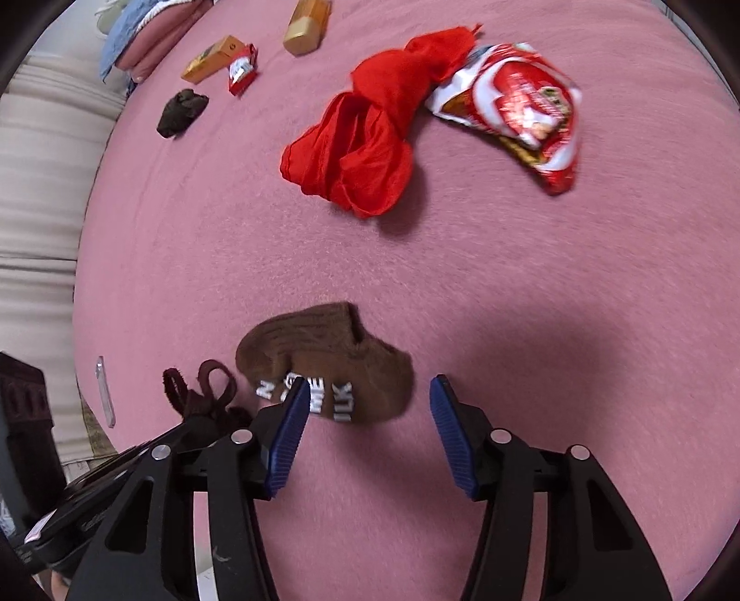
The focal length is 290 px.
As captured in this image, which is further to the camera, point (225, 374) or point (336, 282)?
point (225, 374)

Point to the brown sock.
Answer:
[324,365]

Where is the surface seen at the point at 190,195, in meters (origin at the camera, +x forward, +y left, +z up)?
(0.235, 0.184, 0.119)

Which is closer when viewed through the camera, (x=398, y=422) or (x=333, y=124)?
(x=333, y=124)

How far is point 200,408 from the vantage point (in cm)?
13.9

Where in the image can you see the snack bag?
(518,102)

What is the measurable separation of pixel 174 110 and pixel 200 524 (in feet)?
1.747

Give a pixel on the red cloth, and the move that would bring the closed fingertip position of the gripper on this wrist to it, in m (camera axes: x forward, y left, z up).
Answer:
[366,134], offset (-0.019, 0.002, 0.116)

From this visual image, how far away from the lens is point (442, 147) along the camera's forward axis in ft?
0.423

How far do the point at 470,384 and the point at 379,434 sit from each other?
0.054m

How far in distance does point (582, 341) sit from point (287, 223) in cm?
17.8

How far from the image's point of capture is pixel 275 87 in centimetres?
19.4

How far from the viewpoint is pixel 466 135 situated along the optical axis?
0.405ft

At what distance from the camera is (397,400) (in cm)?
13.4

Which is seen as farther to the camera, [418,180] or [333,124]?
[418,180]

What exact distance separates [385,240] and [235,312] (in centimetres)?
12.0

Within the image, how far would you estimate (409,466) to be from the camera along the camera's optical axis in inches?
5.14

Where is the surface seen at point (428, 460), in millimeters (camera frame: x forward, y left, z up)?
(127, -30, -76)

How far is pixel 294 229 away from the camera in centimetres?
16.8

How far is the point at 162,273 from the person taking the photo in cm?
25.3
